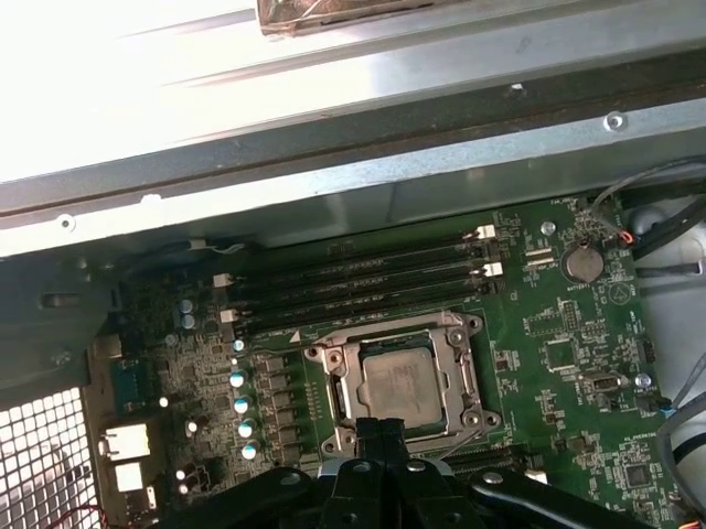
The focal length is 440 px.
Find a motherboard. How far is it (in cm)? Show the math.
Pixel: (489, 330)
Edge pixels: (163, 429), (653, 357)
Apparent size = √((653 − 163)² + (429 − 357)²) = 495 px
Actual size ≈ 27.9 cm
Depth = focal length × actual size ÷ apparent size = 440 × 27.9 ÷ 495 = 24.8 cm
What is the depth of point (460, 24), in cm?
28.1
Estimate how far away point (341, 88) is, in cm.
28.4
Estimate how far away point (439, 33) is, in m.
0.282
